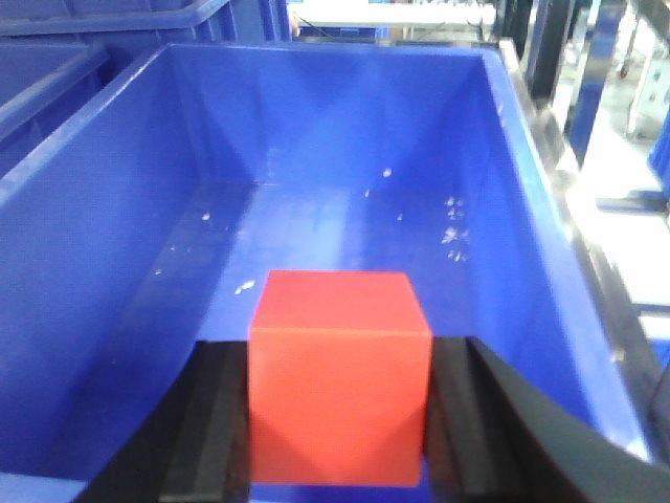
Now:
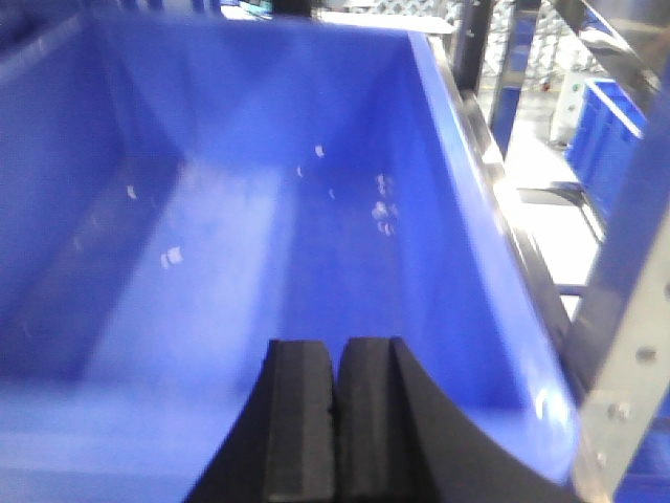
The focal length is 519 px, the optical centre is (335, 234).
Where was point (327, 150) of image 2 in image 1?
[395, 172]
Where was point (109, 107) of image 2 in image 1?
[185, 135]
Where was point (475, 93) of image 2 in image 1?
[550, 100]
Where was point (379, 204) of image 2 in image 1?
[450, 230]
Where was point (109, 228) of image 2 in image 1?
[186, 255]
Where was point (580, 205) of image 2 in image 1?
[664, 216]
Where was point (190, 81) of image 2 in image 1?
[261, 107]
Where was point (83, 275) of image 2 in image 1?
[163, 303]
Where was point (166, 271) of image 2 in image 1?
[239, 297]
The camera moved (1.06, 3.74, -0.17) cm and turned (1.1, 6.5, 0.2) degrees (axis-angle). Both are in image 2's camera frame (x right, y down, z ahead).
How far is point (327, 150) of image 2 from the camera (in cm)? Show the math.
Match in image 1: (395, 172)
Lens distortion: small
With the camera's turn undone = (395, 172) rotated by (-1.1, -6.5, -0.2) degrees = (336, 182)
Shift in y = 182 - 150 = 32 px
Pixels from centre = 182 - 234 = -52 px
Depth = (focal length · move down - pixels from centre · move ahead) / shift = (519 · 3.74 - (-52) · (-0.17)) / 32 = (1941.06 - 8.84) / 32 = 1932.22 / 32 = 60.4 cm
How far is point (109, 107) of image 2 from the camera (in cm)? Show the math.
Match in image 1: (185, 135)
Lens distortion: small
With the camera's turn undone = (185, 135) rotated by (-1.1, -6.5, -0.2) degrees = (119, 142)
Shift in y = 142 - 107 = 35 px
Pixels from centre = 142 - 234 = -92 px
Depth = (focal length · move down - pixels from centre · move ahead) / shift = (519 · 3.74 - (-92) · (-0.17)) / 35 = (1941.06 - 15.64) / 35 = 1925.42 / 35 = 55.0 cm
